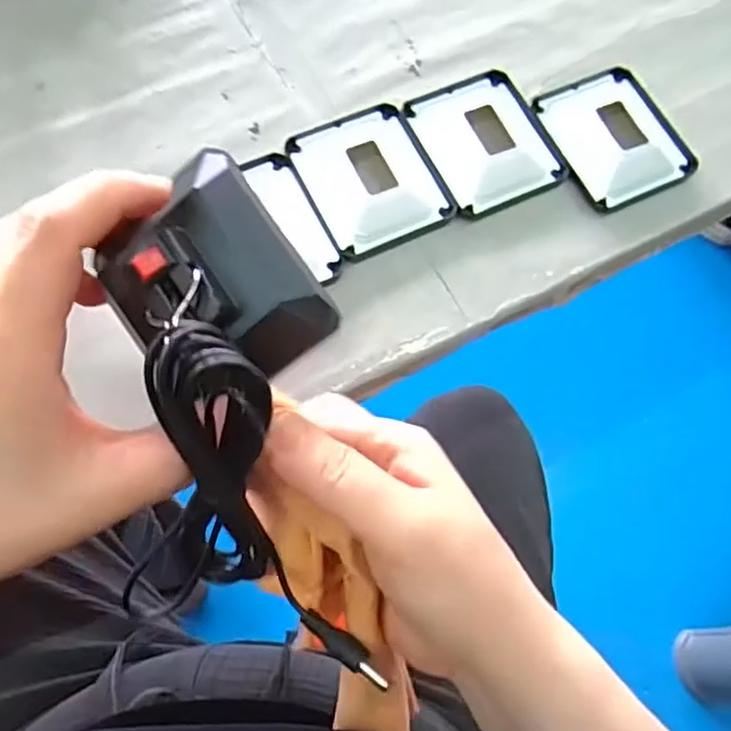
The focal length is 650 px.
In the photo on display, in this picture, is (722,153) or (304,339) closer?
(304,339)

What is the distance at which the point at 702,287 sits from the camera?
119.7 centimetres

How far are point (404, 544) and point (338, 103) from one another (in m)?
0.267

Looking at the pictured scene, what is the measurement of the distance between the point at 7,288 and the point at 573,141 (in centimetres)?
29.8

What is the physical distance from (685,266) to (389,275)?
1.050 m

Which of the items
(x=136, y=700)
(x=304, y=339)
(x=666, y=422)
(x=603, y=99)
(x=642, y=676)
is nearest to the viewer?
(x=304, y=339)

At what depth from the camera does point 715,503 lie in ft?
3.578

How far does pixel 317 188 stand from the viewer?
34.3 cm

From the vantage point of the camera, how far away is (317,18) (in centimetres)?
39.1

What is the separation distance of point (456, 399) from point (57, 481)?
0.417m

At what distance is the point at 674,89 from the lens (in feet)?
1.278

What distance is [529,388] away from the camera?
131.6 cm

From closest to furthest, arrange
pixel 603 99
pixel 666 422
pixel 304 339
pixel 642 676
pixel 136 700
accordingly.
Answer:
pixel 304 339, pixel 136 700, pixel 603 99, pixel 642 676, pixel 666 422

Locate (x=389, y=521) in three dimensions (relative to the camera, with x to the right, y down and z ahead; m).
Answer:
(0.007, 0.047, 0.198)

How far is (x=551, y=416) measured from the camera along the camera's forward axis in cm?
129.2

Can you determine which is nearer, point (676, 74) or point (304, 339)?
point (304, 339)

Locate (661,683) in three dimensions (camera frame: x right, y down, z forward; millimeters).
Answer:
(464, 499, 1026)

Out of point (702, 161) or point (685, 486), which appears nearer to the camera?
point (702, 161)

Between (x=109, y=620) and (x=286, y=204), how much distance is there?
0.311 meters

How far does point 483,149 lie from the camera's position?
0.346 meters

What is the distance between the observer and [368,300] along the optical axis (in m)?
0.330

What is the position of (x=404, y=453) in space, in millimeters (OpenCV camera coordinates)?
(13, 31, 228)

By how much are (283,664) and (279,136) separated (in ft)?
0.936
